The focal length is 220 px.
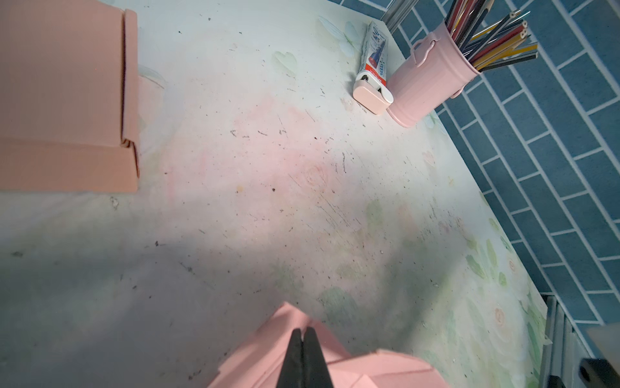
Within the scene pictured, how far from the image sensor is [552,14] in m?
0.401

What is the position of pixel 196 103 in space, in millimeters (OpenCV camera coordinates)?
(-97, -94, 201)

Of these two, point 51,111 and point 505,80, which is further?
point 505,80

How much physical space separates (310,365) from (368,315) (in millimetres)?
169

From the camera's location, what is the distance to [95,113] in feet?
0.392

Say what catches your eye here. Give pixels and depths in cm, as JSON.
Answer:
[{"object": "glue tube", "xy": [374, 60], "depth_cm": 39.6}, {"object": "folded peach box", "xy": [60, 84], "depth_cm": 11.6}]

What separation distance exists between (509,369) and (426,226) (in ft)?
0.735

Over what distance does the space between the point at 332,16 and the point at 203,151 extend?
0.388 meters

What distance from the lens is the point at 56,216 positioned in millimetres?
129

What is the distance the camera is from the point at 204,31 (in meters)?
0.236

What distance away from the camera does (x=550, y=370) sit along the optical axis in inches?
14.60

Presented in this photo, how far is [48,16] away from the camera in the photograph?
12.5 cm

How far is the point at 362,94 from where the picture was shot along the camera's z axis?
33.7 centimetres

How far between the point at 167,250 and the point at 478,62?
0.426 m

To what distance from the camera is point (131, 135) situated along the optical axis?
4.88 inches

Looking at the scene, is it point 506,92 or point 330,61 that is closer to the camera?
point 330,61

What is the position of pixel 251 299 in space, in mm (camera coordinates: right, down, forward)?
(-39, 63, 168)

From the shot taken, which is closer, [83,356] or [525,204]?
[83,356]
